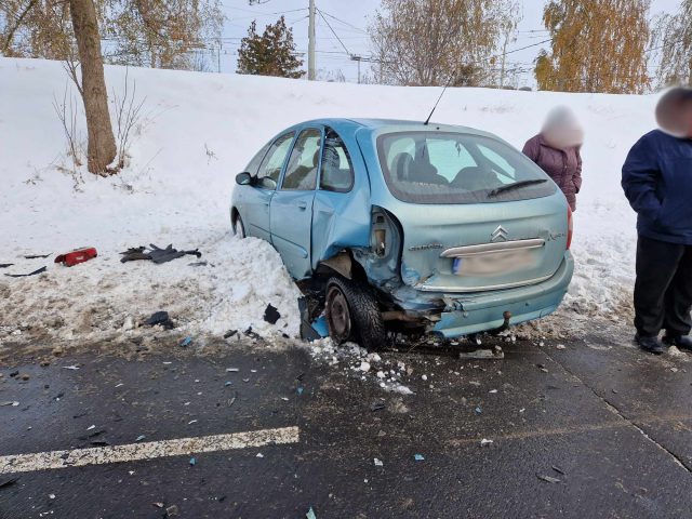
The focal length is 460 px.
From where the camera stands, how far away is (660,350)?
3.51 metres

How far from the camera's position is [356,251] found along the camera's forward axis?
3180mm

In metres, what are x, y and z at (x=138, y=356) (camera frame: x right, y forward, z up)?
(-1.53, 3.38, -0.71)

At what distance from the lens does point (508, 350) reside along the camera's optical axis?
3.50m

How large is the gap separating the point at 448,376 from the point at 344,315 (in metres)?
0.85

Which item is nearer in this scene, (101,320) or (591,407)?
(591,407)

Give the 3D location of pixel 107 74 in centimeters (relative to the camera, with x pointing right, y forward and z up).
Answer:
(-628, 1207, 489)

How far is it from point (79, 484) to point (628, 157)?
13.2 ft

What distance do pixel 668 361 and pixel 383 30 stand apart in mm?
25979

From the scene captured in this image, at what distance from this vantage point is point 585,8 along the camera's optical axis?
22.7 meters

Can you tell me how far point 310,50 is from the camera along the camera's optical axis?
1947 cm

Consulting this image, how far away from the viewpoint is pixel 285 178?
14.1 ft

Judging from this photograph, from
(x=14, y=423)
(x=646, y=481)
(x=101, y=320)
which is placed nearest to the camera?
(x=646, y=481)

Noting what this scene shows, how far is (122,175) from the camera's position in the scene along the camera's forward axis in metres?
9.47

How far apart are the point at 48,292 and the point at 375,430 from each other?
3.44 m

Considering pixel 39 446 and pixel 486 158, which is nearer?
pixel 39 446

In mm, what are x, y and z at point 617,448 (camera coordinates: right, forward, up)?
(1443, 2430, -1001)

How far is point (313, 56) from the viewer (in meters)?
19.1

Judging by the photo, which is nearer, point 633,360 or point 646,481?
point 646,481

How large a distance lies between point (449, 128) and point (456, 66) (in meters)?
21.4

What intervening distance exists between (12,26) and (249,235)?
801 centimetres

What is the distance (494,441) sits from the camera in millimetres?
2473

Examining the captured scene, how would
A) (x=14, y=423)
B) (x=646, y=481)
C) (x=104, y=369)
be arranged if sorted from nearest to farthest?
(x=646, y=481), (x=14, y=423), (x=104, y=369)
